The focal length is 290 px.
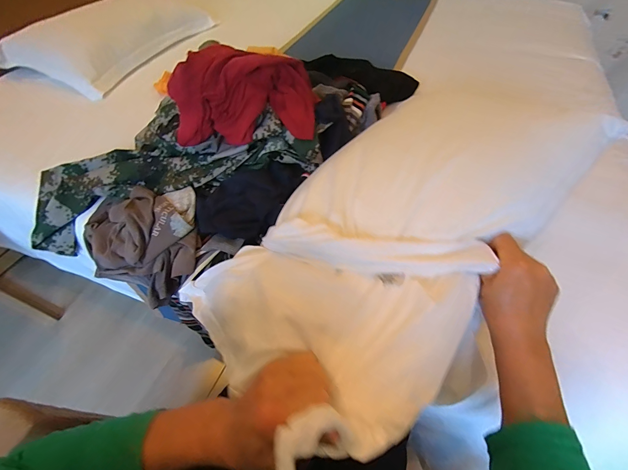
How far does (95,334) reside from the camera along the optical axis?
3.452ft

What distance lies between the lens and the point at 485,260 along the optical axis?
325mm

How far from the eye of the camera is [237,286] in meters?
0.38

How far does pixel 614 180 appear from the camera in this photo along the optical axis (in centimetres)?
60.3

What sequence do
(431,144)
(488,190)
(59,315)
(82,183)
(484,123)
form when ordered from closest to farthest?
(488,190), (431,144), (484,123), (82,183), (59,315)

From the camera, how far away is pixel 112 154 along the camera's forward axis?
0.66 metres

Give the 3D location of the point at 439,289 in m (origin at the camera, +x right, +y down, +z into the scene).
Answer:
(0.132, 0.057, 0.301)

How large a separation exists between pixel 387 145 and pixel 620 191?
21.00 inches

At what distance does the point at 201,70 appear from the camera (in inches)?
20.67

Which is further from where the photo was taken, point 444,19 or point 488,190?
point 444,19

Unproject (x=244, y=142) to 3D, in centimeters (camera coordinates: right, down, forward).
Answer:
(-13.3, -17.7, 55.0)

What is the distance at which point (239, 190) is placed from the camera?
0.57 metres

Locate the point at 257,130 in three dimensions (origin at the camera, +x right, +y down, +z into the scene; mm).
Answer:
(-109, -200, 550)

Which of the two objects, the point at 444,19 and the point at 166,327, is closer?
the point at 166,327

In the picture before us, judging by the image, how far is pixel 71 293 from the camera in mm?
1175

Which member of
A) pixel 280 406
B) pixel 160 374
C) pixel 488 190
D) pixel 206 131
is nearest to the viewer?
pixel 280 406

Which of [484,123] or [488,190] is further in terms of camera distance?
[484,123]

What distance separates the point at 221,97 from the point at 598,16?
183.3 cm

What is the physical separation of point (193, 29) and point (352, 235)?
131.9 centimetres

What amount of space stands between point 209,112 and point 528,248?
0.64 metres

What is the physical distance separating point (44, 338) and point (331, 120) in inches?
51.63

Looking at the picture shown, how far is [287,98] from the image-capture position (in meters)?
0.55

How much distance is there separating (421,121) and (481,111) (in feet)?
0.54
